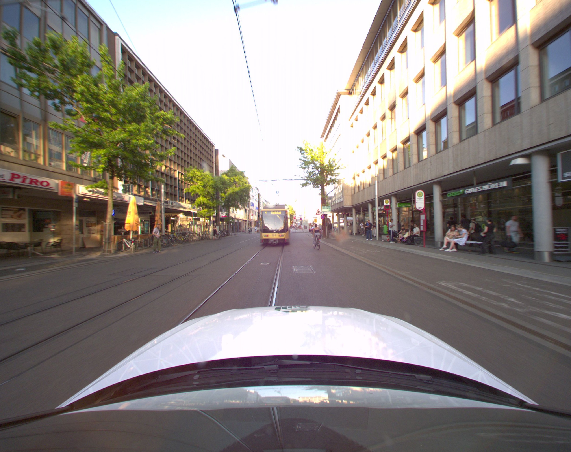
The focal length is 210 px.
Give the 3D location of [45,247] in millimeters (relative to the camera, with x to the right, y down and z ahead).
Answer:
(-14985, 1370, 13094)

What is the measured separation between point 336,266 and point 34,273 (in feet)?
35.7

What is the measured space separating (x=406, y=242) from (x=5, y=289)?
59.1 feet

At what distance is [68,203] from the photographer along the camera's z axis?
13892 mm

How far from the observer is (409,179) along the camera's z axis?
14.7 meters

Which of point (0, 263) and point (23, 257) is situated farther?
point (23, 257)

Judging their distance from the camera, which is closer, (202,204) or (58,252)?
(58,252)

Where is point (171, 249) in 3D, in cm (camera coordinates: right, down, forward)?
(-864, 177, 1562)

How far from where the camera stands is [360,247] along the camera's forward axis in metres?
14.8

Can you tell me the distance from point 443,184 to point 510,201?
14.3 feet

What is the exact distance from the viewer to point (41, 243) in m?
13.1

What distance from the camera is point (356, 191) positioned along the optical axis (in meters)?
26.2

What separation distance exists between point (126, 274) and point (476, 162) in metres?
14.9

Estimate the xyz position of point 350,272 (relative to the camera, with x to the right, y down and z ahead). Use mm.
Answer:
(2029, 1553, 7105)

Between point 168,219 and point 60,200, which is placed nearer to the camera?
point 60,200

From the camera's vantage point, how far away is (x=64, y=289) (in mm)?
5678

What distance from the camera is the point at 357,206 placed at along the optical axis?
2845 cm

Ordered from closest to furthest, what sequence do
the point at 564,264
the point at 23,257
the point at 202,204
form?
the point at 564,264 → the point at 23,257 → the point at 202,204

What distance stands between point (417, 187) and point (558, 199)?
7.41 meters

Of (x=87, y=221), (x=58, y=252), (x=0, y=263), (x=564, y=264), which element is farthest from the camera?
(x=87, y=221)

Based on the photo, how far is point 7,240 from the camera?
10817 mm

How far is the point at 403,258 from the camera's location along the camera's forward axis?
951 centimetres

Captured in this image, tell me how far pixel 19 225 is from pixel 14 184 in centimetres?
392
